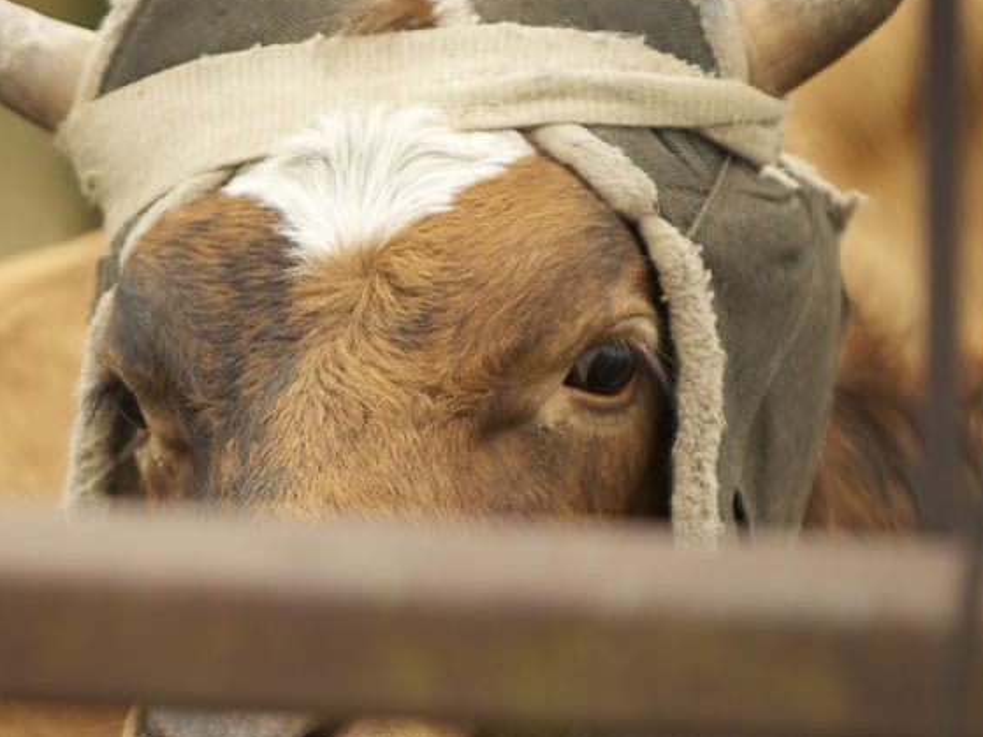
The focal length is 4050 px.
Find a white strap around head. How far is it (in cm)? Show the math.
Location: (393, 74)
Edge pixels: (64, 127), (774, 95)
Span in the image = √((774 - 64)² + (127 - 95)²) = 711 px
Actual span ≈ 29.0 cm
Distance from the camera = focal length · actual span / span in the image = 4050 · 29.0 / 711 = 165.2 cm
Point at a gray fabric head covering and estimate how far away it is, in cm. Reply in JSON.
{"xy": [651, 175], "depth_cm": 162.6}
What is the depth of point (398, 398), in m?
1.579
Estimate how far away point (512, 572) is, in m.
1.121
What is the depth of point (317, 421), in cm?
157.0
